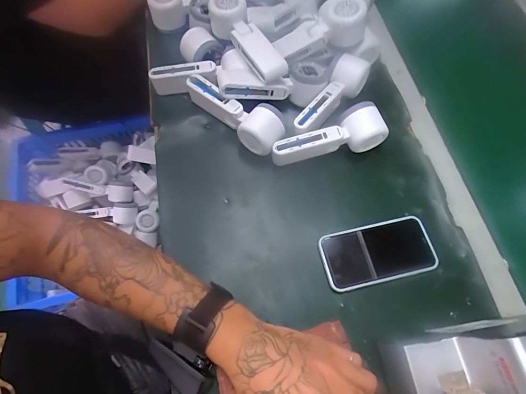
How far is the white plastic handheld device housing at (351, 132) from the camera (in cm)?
44.1
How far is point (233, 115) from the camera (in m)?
0.433
